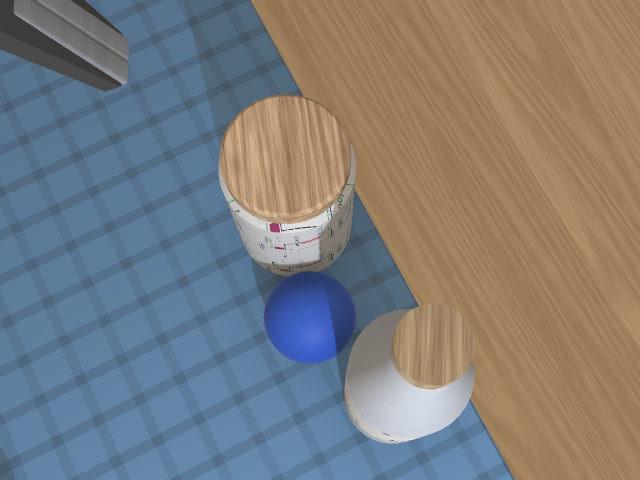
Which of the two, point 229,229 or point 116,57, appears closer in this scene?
point 116,57

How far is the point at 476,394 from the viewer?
1394mm

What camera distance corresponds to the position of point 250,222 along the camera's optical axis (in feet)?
1.45

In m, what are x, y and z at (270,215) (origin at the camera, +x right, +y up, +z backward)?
(-0.025, 0.012, -0.425)

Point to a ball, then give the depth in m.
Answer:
(310,317), 0.486 m

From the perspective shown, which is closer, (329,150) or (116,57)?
(116,57)

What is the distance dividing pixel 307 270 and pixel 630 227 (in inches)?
42.74

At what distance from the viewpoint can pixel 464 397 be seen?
1.258 ft

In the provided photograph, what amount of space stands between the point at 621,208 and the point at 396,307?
41.44 inches

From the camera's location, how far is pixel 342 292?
501 mm

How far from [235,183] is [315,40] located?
3.908ft

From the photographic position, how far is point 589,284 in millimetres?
1440

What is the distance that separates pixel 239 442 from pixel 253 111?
21.2 cm

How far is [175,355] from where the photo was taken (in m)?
0.54

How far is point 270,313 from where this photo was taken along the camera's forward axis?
49.8 cm

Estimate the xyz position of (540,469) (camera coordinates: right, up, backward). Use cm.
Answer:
(35.9, -37.3, -136.2)

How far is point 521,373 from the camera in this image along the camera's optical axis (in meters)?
1.40
